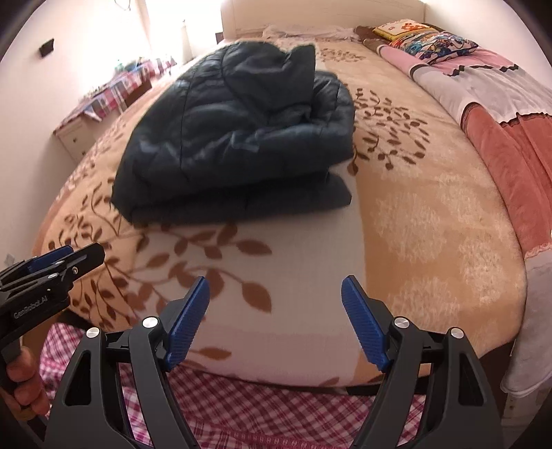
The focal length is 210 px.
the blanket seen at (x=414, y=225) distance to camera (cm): 23.7
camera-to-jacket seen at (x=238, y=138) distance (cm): 18.2
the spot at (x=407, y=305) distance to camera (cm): 18.7
